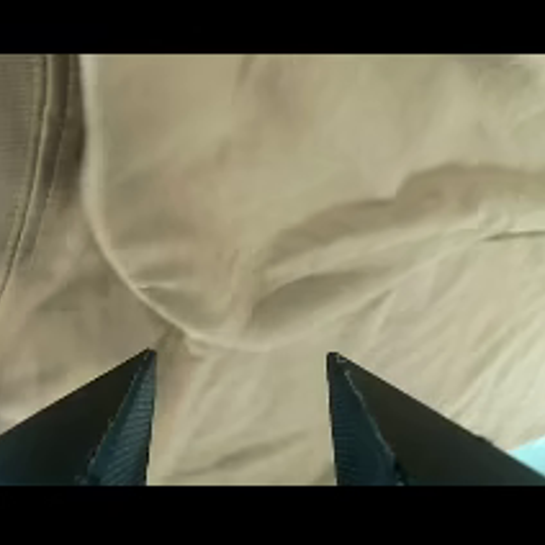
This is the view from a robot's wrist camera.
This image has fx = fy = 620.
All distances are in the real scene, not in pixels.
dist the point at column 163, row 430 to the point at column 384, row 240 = 125 mm
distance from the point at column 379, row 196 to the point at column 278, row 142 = 61 mm
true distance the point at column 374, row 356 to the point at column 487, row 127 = 123 mm
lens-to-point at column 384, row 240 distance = 270 mm
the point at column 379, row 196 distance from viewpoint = 253 mm
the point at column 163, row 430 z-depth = 258 mm
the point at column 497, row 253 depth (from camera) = 328 mm
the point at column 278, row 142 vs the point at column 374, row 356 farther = the point at column 374, row 356
